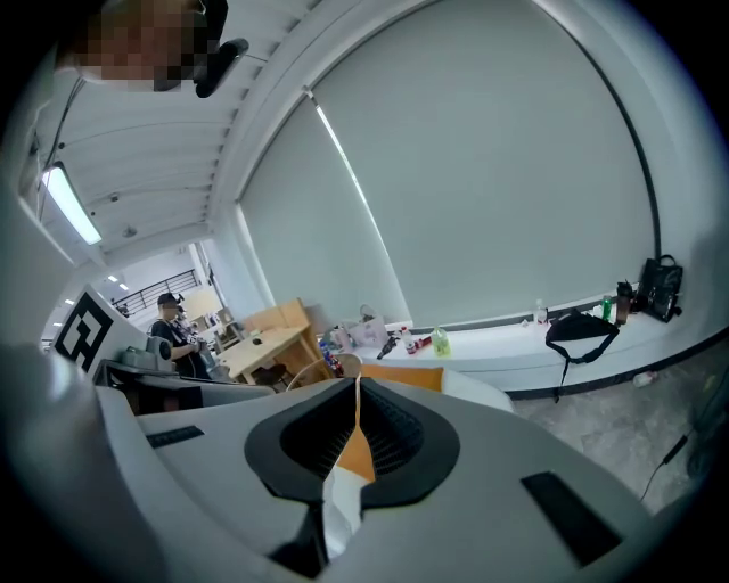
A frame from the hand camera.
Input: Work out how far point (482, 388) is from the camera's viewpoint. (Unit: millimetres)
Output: About 510 mm from the camera.
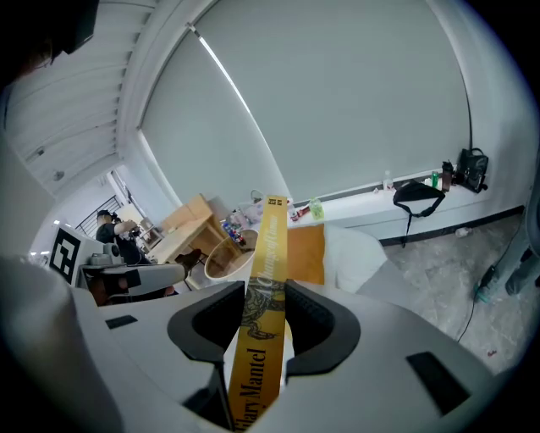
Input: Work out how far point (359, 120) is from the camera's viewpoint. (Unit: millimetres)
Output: About 633 mm from the camera.
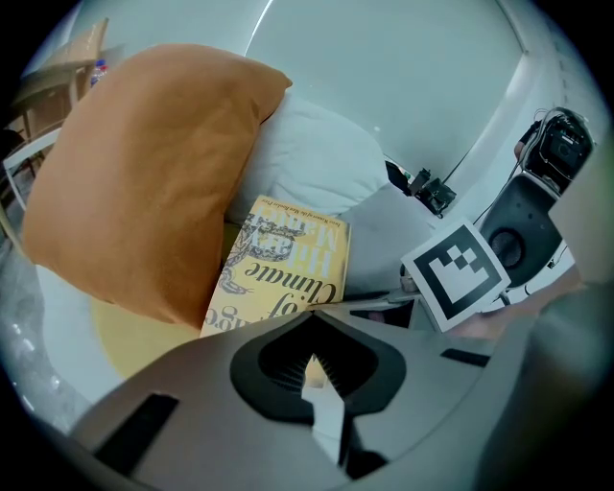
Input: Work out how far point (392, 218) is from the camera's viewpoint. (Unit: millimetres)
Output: About 247 mm from the camera.
